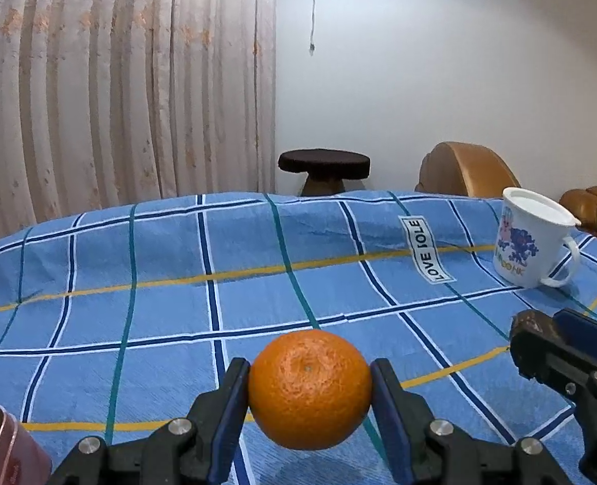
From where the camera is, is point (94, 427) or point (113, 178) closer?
point (94, 427)

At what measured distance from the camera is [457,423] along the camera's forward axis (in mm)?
151

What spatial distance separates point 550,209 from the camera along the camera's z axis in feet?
0.950

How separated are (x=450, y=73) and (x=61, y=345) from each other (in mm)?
2624

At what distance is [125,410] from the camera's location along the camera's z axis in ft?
0.513

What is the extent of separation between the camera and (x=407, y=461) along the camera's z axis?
6.1 centimetres

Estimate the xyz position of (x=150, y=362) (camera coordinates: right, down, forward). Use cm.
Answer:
(-10.8, 8.3, 19.8)

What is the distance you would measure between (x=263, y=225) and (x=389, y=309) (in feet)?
0.486

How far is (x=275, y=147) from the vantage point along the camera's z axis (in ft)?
8.328

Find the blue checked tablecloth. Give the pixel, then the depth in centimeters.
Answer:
(161, 301), 26.4 centimeters

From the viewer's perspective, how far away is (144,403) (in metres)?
0.164

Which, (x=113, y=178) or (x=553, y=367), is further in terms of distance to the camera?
(x=113, y=178)

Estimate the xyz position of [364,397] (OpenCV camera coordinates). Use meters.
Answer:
(0.023, 0.053, 0.097)

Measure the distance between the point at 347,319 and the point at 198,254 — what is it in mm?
157

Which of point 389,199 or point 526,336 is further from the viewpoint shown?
point 389,199

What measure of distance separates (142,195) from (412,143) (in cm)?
197.0

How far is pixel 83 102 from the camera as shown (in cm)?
87.8

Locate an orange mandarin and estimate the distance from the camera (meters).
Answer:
(310, 390), 0.093 meters

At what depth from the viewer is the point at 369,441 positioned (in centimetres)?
14.7
